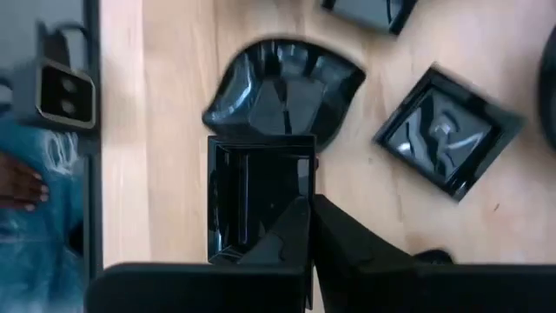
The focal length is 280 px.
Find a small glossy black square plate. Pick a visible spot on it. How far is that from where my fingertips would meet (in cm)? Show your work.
Where the fingertips would meet: at (306, 205), depth ~ 10.9 cm
Small glossy black square plate: at (446, 131), depth ~ 17.3 cm
Ahead = object depth - fingertip depth = 17.3 - 10.9 = 6.4 cm
Right of the fingertips ~ 9.4 cm
Down from the fingertips ~ -3.5 cm
Distance = sqrt(ahead**2 + right**2 + down**2) = sqrt(6.4**2 + 9.4**2 + (-3.5)**2) = 11.9 cm
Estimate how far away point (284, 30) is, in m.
0.214
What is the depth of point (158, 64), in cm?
23.8
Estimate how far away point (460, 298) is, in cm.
3.5
